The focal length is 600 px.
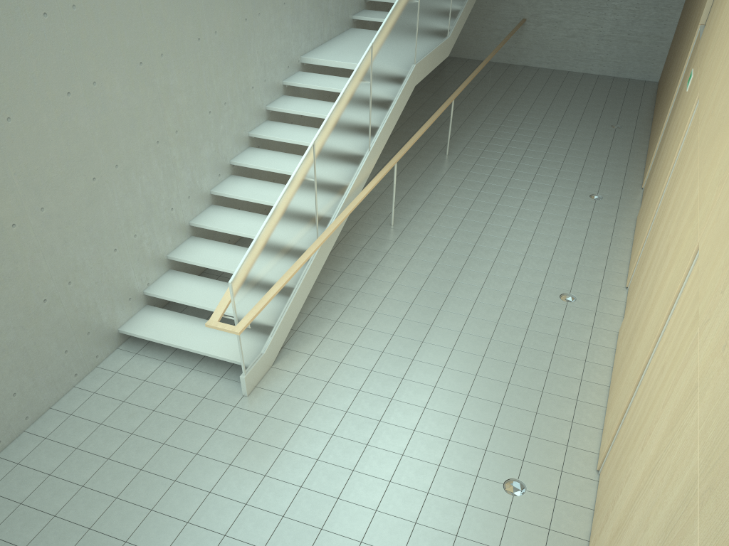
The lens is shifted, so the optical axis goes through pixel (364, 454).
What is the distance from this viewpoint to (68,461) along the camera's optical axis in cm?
501

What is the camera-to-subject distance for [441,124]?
425 inches

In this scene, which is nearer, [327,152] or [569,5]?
[327,152]

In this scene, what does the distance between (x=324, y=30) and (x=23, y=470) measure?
7169mm

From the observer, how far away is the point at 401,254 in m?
7.51

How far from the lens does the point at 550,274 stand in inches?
286

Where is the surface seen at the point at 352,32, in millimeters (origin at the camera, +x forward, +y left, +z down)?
(8834, 172, -6164)

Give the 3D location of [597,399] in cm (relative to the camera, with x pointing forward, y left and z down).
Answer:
(569, -219, -51)

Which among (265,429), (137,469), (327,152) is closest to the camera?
(137,469)

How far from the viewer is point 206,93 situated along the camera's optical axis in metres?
6.30

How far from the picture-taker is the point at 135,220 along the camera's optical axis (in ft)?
19.1

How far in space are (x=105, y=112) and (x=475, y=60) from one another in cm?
1158

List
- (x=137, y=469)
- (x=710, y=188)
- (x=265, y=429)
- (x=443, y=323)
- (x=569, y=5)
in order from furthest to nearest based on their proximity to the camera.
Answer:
(x=569, y=5), (x=443, y=323), (x=265, y=429), (x=137, y=469), (x=710, y=188)

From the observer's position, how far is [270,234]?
17.1ft

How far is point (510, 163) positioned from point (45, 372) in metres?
7.76

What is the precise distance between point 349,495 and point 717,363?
292 cm

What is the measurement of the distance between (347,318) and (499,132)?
6.33 meters

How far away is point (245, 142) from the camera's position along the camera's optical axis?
7.22m

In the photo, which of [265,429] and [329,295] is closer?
[265,429]

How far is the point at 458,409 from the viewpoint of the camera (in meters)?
5.55

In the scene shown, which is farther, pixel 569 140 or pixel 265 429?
pixel 569 140

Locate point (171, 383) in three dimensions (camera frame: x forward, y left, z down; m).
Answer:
(5.72, 1.82, -0.67)

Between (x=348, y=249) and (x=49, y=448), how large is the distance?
429cm
